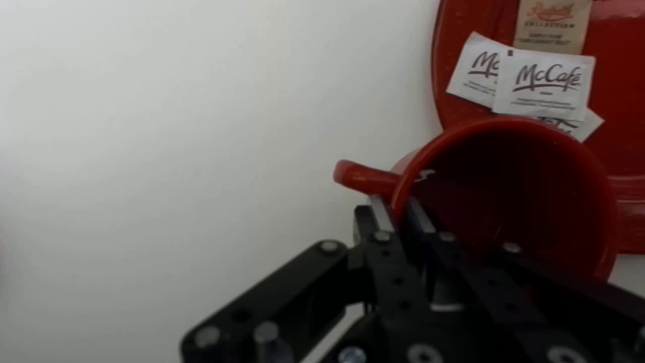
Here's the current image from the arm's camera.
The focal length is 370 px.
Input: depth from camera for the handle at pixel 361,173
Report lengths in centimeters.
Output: ~17.1 cm
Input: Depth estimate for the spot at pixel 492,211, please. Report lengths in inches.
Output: ~8.6 in
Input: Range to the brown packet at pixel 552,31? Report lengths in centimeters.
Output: ~23.9 cm
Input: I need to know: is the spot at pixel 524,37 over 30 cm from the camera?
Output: no
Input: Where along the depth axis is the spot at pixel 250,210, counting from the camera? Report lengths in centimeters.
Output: ~30.0 cm
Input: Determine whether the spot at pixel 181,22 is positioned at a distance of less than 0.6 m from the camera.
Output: yes
